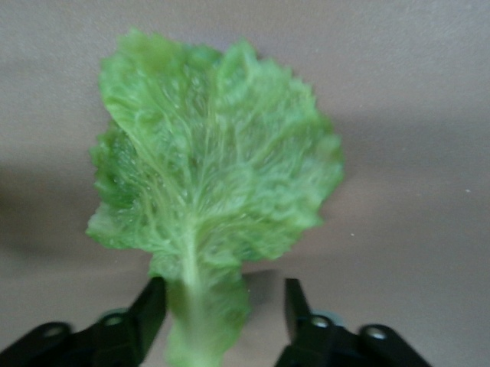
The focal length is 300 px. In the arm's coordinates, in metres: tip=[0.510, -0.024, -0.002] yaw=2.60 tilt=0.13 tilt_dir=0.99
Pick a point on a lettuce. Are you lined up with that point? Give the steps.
Lettuce: at (207, 176)
Spot straight below the gripper: (227, 292)
Offset right in the image ≈ -0.006 m
Offset up in the image ≈ 0.070 m
Image right, in the arm's axes = (cos(yaw), sin(yaw)) = (cos(2.60), sin(2.60)) = (-0.857, 0.516)
Image up, in the arm's axes = (-sin(yaw), cos(yaw)) = (-0.516, -0.857)
Move = offset right × image right + offset up × image up = -0.006 × (-0.857, 0.516) + 0.070 × (-0.516, -0.857) = (-0.031, -0.063) m
Goal = tip + move = (0.510, -0.024) + (-0.031, -0.063) = (0.479, -0.087) m
Distance to move = √((-0.031)² + (-0.063)²) = 0.070 m
Lined up (within 0.02 m)? 0.070 ≥ 0.02, so no
